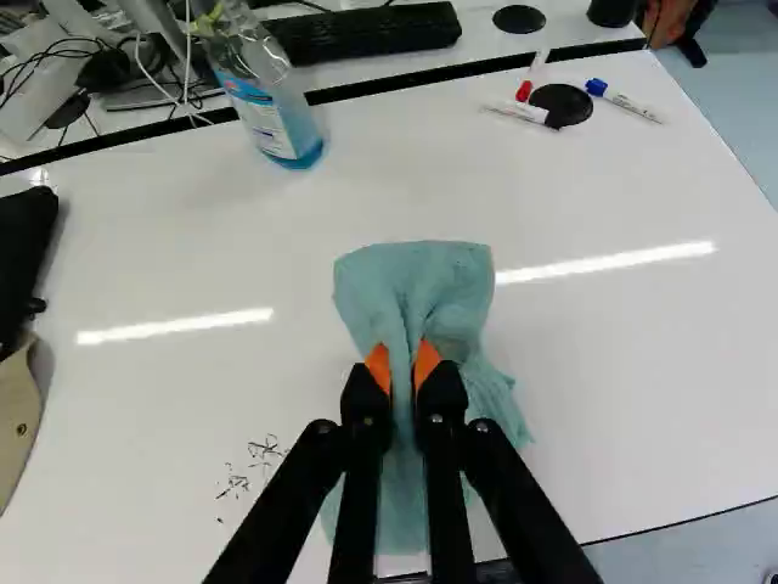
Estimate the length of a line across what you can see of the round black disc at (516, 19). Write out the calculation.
Actual size ≈ 8.9 cm
Opposite edges: (492, 19), (545, 19)
Apparent size = 545 − 492 = 53 px
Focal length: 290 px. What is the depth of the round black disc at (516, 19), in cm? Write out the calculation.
Depth = focal length × actual size / apparent size = 290 × 8.9 / 53 = 48.7 cm
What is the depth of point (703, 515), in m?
0.23
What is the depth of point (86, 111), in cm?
48.3
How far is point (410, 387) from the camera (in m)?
0.14
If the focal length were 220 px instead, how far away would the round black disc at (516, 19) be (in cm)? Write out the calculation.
Depth = focal length × actual size / apparent size = 220 × 8.9 / 53 = 36.9 cm
